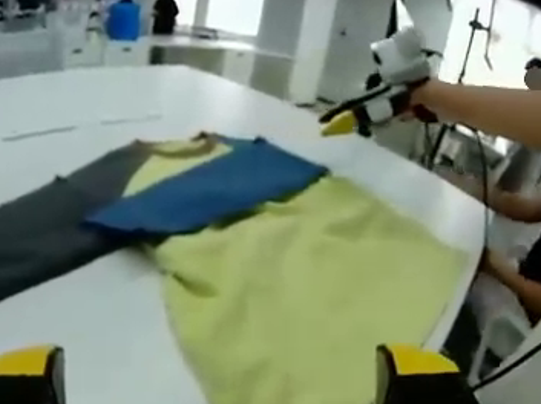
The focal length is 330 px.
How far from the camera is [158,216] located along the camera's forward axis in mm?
285

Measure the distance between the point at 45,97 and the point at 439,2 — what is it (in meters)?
4.80

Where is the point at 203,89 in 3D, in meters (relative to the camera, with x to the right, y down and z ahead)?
(-0.176, -0.308, 0.836)

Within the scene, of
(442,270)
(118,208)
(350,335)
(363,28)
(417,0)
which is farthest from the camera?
(363,28)

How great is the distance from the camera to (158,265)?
9.74 inches

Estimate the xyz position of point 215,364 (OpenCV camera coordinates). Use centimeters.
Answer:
(-3.2, 10.2, 18.3)

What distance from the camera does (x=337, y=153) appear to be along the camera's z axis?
2.002ft

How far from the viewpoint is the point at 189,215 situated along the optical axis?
0.975 ft

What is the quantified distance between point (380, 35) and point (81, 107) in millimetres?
4706

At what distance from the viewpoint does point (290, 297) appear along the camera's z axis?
25.5 cm

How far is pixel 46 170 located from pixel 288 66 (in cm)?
403.1

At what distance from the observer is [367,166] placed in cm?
58.8

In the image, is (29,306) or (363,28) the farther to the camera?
(363,28)

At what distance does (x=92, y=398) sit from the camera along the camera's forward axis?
14.4 cm

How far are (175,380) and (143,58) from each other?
264.2 cm

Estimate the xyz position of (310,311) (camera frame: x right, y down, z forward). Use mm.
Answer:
(33, 86, 248)

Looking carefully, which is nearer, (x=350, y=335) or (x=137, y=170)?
(x=350, y=335)

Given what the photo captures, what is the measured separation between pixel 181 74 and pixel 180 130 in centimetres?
56.5

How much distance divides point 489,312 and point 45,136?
978 mm

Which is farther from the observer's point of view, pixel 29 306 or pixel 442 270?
pixel 442 270

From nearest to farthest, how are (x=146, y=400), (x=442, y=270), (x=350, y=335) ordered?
(x=146, y=400) < (x=350, y=335) < (x=442, y=270)

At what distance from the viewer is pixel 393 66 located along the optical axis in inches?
15.58

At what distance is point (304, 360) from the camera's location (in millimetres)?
206
